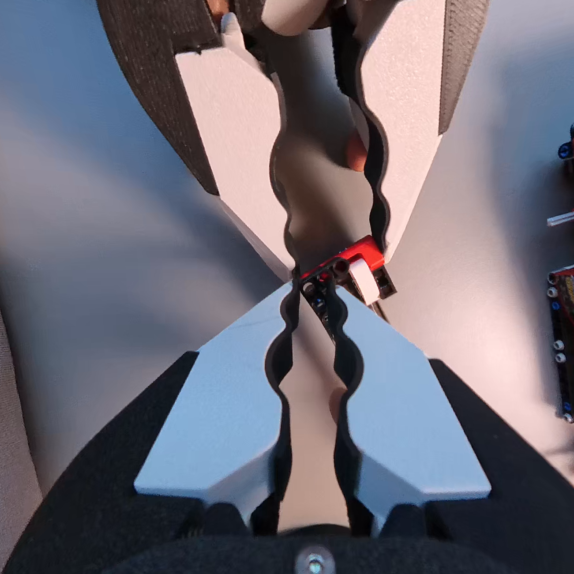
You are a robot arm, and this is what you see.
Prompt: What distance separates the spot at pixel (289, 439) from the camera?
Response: about 8.0 cm

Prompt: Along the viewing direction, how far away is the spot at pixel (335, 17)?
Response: about 12.5 cm

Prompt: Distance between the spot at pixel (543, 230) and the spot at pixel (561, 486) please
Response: about 17.5 cm

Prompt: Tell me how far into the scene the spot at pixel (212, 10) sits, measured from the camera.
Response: about 10.6 cm

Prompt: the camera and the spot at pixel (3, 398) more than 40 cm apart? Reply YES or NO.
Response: NO

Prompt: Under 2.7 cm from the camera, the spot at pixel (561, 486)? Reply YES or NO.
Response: NO

